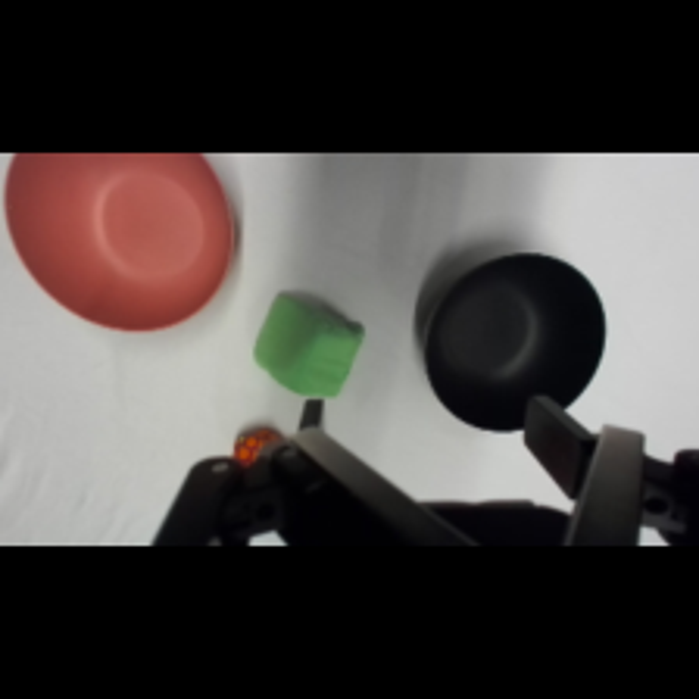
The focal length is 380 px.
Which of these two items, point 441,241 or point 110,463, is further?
point 110,463

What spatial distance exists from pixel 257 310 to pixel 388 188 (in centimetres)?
17.7

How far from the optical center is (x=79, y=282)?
0.34 metres

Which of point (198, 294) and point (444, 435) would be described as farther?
point (444, 435)

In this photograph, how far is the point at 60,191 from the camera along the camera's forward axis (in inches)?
12.95

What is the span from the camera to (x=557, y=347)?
15.60 inches

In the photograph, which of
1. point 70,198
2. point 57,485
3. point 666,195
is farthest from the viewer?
point 57,485

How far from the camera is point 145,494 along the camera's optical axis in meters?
0.44

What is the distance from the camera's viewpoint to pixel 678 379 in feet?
1.48

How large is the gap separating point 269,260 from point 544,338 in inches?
11.86

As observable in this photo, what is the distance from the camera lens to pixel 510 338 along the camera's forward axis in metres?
0.42

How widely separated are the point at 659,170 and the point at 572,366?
218 millimetres

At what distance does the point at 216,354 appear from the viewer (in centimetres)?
39.8

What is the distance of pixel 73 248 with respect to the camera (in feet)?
1.12

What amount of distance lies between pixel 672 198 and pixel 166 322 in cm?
51.5

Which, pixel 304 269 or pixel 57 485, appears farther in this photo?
pixel 57 485

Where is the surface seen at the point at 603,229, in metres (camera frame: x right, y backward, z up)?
(0.264, -0.394, 0.131)

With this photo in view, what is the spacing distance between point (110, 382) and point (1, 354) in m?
0.10

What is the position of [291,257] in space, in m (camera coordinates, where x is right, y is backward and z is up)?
(-0.059, -0.377, 0.097)

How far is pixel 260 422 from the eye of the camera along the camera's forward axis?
0.42 m

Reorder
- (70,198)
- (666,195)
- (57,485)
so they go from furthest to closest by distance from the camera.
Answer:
(57,485), (666,195), (70,198)

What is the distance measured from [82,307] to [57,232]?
74 mm

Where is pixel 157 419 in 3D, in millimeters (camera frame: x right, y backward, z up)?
(-212, -414, -72)
